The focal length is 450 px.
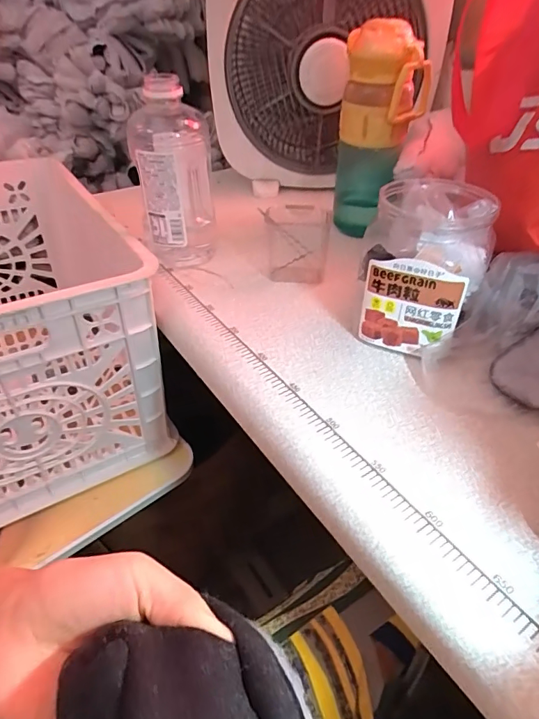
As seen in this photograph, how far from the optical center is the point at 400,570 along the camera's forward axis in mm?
277

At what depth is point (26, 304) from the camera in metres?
0.394

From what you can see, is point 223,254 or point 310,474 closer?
point 310,474

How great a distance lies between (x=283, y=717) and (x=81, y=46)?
113.8 cm

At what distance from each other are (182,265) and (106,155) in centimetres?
62.6

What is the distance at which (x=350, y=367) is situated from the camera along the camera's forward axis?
409 mm

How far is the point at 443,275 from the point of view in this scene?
0.358 metres

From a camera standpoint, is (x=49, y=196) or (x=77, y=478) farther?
(x=49, y=196)

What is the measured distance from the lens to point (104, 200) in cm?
76.1

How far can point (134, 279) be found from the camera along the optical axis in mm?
440

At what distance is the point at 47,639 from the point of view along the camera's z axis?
19.3cm

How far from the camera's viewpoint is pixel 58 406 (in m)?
0.480

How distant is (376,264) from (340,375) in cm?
10.1

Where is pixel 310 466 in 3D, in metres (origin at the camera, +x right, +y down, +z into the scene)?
(0.030, 0.080, 0.334)

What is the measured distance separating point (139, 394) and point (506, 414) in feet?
1.272

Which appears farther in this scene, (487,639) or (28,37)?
(28,37)

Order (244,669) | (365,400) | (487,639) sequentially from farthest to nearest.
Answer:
(365,400) → (487,639) → (244,669)

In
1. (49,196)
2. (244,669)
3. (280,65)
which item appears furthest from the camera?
(49,196)

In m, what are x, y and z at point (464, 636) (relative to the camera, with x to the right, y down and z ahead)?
(0.108, 0.153, 0.247)

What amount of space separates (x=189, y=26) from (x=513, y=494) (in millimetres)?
1165

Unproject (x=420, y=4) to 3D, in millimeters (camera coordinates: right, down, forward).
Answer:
(199, -466, 587)

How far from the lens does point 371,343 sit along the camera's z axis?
0.425 meters

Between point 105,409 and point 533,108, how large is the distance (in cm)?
50.1
